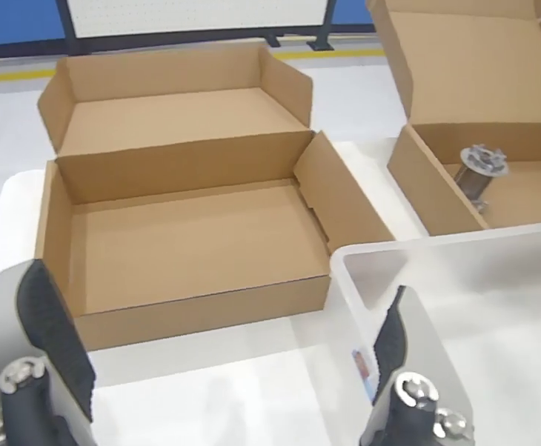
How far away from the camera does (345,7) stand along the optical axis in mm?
2065

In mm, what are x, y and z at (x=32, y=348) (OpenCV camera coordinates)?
(-59, 31, 77)

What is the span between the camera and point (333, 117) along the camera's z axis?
1.795 meters

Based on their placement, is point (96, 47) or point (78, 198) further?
point (96, 47)

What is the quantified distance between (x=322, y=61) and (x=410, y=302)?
2.347 metres

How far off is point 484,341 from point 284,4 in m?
2.013

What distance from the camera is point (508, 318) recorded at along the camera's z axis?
1.319 ft

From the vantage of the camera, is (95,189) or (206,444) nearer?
(206,444)

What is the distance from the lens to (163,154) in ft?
1.347

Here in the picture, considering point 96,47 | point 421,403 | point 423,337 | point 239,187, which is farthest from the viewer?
point 96,47

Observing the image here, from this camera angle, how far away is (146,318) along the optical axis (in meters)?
0.280

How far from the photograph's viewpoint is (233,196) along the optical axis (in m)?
0.459

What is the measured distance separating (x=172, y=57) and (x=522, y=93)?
0.506m

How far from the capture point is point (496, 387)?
0.341 meters

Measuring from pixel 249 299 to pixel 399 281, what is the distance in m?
0.144

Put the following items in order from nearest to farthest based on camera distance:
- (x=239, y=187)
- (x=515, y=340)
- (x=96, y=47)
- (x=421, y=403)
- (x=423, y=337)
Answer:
(x=421, y=403) → (x=423, y=337) → (x=515, y=340) → (x=239, y=187) → (x=96, y=47)

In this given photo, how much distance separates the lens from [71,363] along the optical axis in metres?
0.093

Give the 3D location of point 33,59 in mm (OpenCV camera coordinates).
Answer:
(-1200, -852, 1716)

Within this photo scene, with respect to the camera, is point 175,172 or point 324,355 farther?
point 175,172

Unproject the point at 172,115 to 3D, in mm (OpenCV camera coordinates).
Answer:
(-136, -150, 498)

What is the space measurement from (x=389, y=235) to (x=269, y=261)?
12.2 centimetres

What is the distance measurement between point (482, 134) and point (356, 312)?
16.31 inches

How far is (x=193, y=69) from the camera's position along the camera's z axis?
56.1 cm
